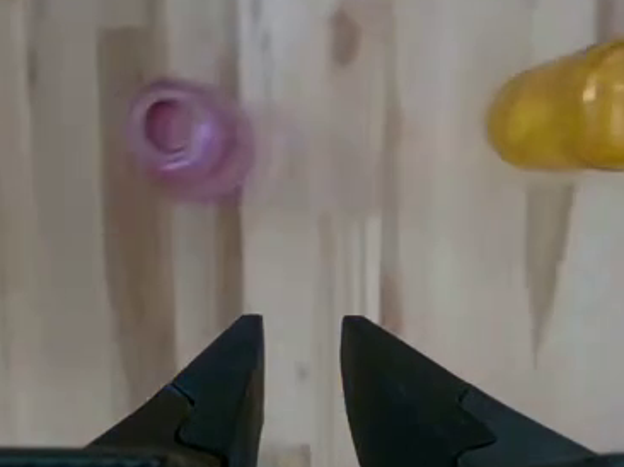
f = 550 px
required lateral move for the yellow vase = right
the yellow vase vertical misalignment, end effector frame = up by 29 millimetres
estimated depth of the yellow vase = 251 millimetres
